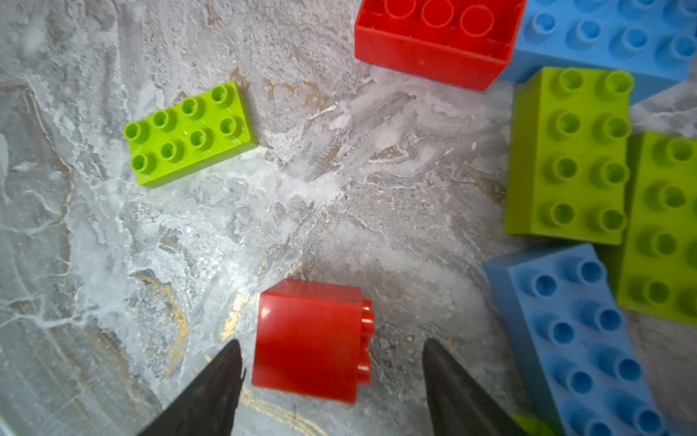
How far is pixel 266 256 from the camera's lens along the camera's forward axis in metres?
0.124

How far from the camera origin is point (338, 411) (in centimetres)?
11.4

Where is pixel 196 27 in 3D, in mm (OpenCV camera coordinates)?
(-76, -99, 139)

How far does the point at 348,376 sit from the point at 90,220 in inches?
6.26

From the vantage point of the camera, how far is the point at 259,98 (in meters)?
0.131

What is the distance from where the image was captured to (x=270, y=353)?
3.30 inches

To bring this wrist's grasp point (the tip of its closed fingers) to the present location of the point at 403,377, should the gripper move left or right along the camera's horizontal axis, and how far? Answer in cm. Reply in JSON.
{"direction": "right", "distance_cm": 3.4}

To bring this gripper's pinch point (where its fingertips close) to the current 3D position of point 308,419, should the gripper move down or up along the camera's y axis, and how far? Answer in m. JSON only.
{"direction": "down", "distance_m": 0.041}

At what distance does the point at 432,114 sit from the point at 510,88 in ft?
0.124

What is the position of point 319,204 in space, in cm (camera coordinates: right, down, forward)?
(-0.6, -0.4, 12.3)

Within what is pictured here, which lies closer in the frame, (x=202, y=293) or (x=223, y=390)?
(x=223, y=390)

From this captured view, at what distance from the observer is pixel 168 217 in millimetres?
132

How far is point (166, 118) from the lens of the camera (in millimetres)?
120

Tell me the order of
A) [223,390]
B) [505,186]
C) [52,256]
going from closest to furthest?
[223,390], [505,186], [52,256]

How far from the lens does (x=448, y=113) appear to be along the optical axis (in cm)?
11.9

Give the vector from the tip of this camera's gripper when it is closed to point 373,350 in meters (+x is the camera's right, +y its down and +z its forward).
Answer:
(0.021, 0.010, 0.020)

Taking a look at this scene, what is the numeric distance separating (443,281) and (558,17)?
111mm

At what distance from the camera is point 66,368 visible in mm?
132

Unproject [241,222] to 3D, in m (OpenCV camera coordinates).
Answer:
(-0.047, 0.005, 0.127)

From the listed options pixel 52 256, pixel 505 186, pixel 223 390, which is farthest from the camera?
pixel 52 256

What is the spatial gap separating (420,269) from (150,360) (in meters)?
0.145

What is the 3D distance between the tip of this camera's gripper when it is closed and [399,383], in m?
0.044

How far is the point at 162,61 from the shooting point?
14.0 centimetres

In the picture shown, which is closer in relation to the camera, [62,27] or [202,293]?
[202,293]

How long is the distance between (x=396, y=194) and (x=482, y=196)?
0.130ft

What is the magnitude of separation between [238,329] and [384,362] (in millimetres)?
73
